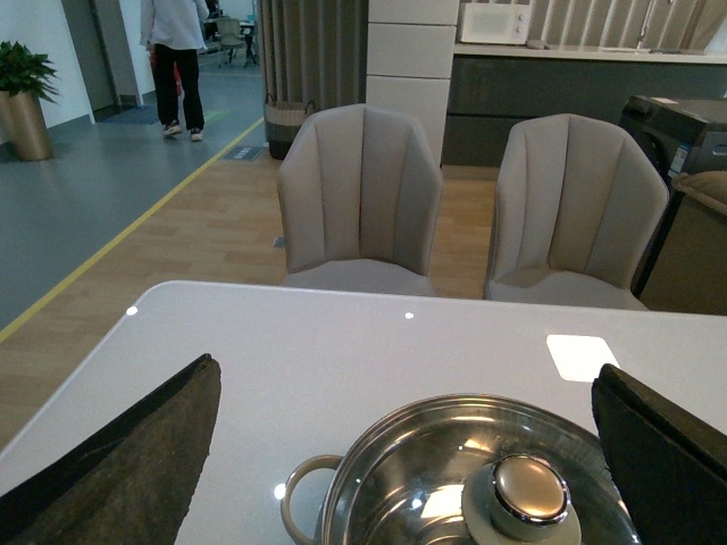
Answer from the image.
If the lid knob at (525, 491) were pushed a little toward the left edge of the frame, would it get farther from the centre? -> No.
After a horizontal flip of this photo, the lid knob at (525, 491) would be on which side of the gripper: left or right? -> Left.
